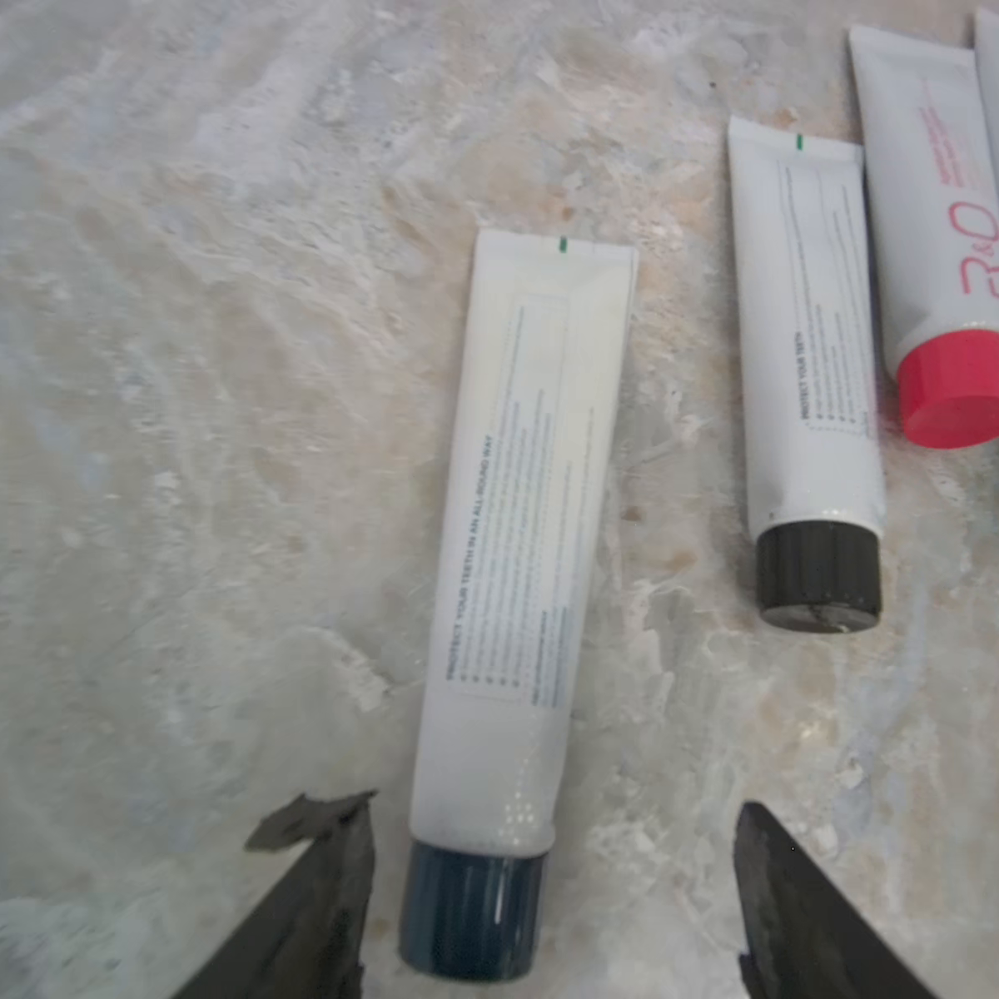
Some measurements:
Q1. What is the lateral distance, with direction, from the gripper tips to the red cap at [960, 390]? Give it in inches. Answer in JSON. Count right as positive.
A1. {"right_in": 3.9}

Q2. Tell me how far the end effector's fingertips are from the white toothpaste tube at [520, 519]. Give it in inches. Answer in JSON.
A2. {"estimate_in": 2.3}

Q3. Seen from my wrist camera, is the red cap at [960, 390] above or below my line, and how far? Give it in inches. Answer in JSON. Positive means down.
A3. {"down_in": -1.9}

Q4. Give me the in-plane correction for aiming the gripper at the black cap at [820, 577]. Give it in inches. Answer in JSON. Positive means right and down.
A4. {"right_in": 2.2, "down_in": -0.7}

